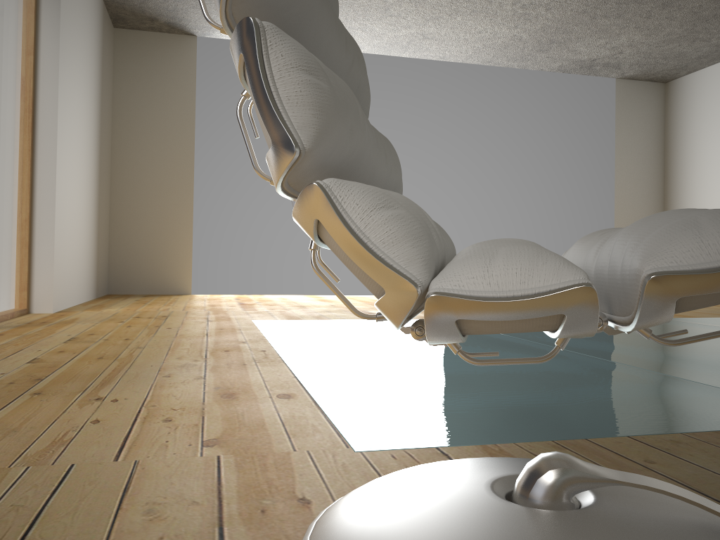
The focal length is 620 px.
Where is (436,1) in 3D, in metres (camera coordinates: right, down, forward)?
(0.62, -2.02, 5.03)

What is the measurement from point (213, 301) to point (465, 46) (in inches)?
135

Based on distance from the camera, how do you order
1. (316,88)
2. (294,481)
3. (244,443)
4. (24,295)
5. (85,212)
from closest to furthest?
1. (316,88)
2. (294,481)
3. (244,443)
4. (24,295)
5. (85,212)

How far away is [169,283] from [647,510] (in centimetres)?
555

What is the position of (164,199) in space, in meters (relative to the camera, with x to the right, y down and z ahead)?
(-1.83, -0.48, 5.81)

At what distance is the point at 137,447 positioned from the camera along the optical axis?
1072 millimetres

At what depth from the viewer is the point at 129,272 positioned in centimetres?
573

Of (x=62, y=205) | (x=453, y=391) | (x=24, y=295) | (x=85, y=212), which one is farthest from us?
(x=85, y=212)

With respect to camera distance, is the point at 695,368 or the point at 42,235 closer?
the point at 695,368

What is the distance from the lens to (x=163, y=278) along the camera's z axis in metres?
5.80

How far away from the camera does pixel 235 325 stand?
3110 millimetres

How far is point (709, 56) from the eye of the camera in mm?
6237

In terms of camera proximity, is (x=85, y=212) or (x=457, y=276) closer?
(x=457, y=276)

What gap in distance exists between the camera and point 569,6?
5.10m

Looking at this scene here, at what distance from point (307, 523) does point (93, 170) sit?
15.2 feet

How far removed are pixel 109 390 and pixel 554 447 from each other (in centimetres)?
105

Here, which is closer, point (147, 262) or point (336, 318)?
point (336, 318)

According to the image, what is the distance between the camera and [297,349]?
231 centimetres

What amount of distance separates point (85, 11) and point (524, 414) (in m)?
4.34

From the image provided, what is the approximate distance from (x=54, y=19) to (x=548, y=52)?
14.8ft

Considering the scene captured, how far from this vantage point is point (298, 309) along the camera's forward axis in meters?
4.30

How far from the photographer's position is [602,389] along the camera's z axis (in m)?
1.65

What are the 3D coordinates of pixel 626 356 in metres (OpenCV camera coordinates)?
(0.97, 0.38, 2.25)
